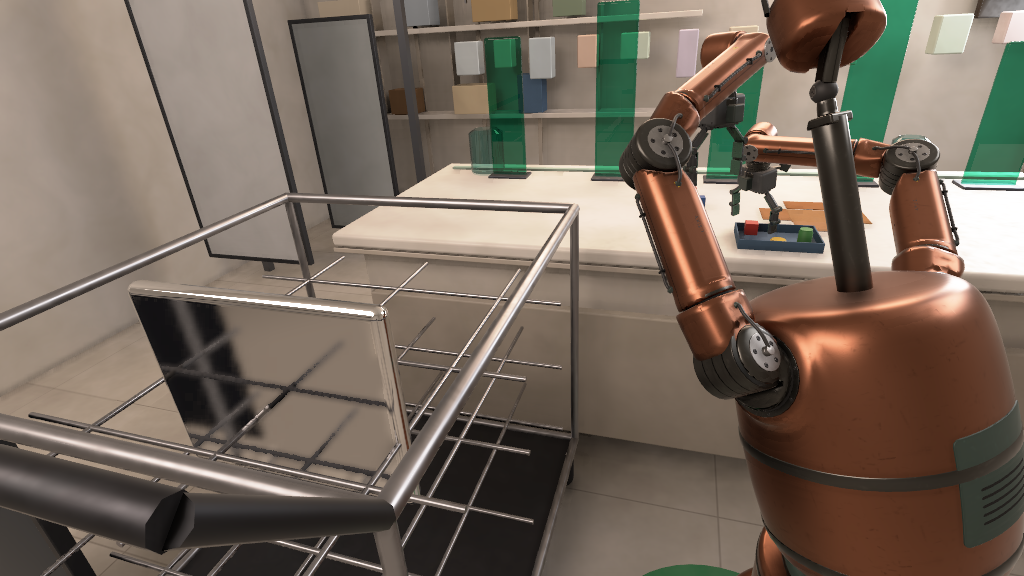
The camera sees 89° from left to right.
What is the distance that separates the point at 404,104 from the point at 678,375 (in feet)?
10.659

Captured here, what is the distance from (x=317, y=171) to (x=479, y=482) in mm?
3858

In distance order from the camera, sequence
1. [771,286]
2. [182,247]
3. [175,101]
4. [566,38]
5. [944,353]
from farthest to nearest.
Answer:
[566,38], [175,101], [771,286], [182,247], [944,353]

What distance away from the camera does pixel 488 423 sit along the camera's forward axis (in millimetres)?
1879

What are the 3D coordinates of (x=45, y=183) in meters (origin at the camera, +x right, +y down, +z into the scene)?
(-2.311, -0.518, 2.596)

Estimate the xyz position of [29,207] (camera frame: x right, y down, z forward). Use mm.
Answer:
(-2339, -390, 2540)

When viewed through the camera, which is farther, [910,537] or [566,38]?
[566,38]

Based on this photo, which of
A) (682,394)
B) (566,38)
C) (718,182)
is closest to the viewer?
(682,394)

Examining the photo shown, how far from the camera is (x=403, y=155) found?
454.8 centimetres

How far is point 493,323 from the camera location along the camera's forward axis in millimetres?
871

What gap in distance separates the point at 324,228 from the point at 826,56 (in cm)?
423.7

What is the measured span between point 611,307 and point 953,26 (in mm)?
2844

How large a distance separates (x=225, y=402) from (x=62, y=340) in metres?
2.470

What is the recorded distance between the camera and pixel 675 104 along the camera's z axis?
3.036 feet

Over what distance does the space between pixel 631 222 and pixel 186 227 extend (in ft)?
9.748

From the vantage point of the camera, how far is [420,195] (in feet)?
7.218

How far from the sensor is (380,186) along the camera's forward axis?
3.636 metres

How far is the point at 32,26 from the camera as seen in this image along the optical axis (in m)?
2.491

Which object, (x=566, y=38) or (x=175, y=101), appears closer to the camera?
(x=175, y=101)

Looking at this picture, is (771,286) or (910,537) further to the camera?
(771,286)

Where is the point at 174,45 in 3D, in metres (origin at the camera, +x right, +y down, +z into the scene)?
(-1.703, -1.224, 2.645)

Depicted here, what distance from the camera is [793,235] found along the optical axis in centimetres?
156.8

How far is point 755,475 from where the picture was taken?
928mm
